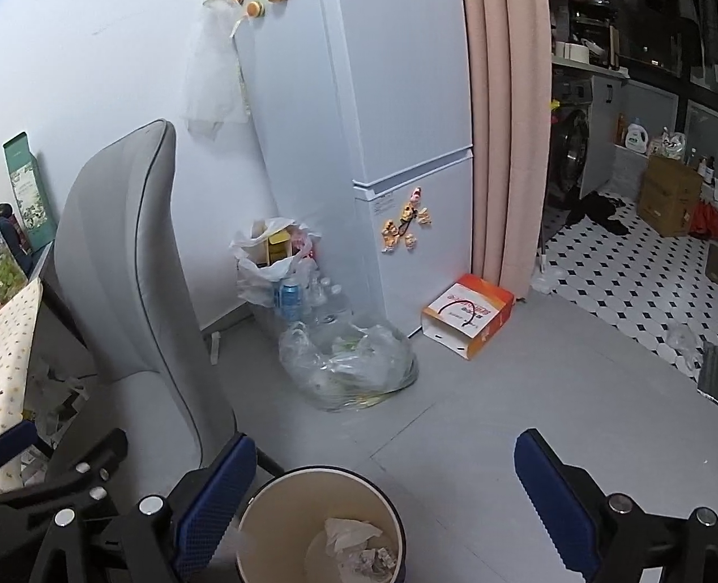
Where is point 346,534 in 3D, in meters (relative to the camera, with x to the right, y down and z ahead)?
(-0.030, 0.442, 0.527)

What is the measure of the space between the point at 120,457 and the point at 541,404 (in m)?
1.023

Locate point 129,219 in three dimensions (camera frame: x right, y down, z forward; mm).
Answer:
(-271, -94, 341)

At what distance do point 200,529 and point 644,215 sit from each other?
8.208ft

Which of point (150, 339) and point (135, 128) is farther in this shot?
point (135, 128)

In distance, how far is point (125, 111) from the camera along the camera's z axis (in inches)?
30.33

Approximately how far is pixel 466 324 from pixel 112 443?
102.4cm

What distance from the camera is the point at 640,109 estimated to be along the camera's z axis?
5.258ft

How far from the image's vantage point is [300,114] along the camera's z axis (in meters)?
0.815

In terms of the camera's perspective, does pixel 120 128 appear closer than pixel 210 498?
No

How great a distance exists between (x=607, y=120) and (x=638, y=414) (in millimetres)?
1811

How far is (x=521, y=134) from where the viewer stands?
82.6 centimetres

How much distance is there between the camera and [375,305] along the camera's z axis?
1.043 m

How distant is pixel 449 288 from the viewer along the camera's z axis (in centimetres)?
118.9

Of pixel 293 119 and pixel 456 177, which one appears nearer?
pixel 293 119

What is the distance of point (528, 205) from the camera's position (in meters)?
0.948

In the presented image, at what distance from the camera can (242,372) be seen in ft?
3.814
